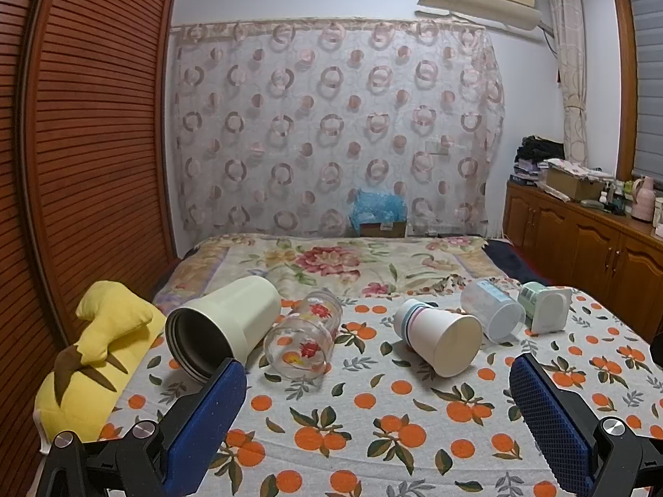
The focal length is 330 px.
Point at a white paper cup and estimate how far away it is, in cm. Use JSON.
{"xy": [441, 342], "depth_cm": 31.1}
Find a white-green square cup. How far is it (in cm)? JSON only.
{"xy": [546, 307], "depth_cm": 40.3}
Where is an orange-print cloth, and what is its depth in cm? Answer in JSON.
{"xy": [380, 465], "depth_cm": 23.1}
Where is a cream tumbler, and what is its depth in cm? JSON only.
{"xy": [222, 326], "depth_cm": 27.4}
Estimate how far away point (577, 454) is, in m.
0.062
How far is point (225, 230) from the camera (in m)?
2.155
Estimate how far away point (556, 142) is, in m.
2.143
